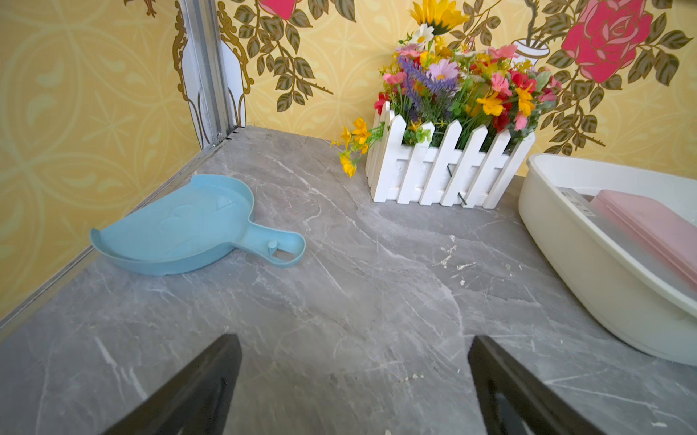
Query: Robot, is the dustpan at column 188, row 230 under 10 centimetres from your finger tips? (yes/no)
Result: No
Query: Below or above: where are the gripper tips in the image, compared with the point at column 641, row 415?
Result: Above
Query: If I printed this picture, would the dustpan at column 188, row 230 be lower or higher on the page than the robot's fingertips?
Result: Higher
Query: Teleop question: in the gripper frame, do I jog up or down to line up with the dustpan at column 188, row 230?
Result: Down
